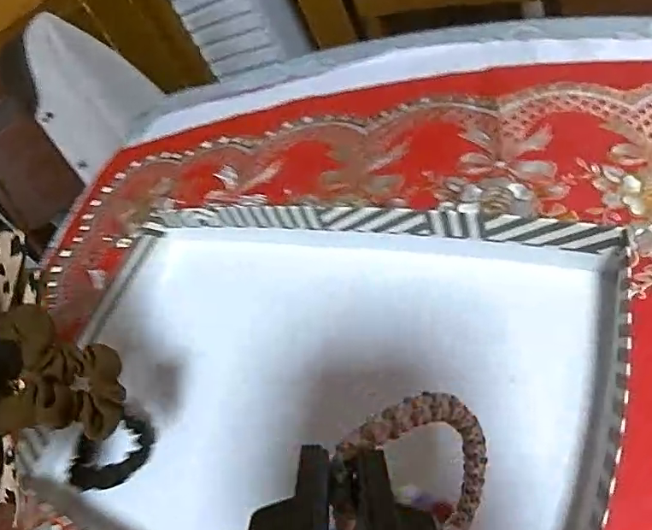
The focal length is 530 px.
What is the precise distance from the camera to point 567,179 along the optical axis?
0.314 m

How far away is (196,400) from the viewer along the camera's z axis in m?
0.305

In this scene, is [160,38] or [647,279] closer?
[647,279]

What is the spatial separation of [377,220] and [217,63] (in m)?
0.998

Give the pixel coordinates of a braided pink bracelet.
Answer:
[464, 428]

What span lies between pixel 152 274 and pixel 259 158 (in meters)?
0.141

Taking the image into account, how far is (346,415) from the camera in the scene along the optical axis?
0.861 ft

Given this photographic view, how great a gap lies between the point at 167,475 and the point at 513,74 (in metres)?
0.403

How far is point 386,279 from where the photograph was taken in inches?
12.18

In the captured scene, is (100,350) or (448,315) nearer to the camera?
(100,350)

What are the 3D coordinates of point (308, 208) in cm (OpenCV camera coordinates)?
(-1.1, -3.5, 32.4)

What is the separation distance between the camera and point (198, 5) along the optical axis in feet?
3.375

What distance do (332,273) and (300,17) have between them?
1.061m

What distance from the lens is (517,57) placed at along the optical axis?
42.4 centimetres

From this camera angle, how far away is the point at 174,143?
544 millimetres

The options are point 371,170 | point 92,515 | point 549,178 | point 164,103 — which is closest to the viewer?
point 92,515

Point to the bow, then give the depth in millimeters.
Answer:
(50,397), 200 millimeters

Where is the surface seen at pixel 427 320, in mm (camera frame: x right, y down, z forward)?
(56, 30, 282)

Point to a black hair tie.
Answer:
[114, 458]

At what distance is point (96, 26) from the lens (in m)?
0.973
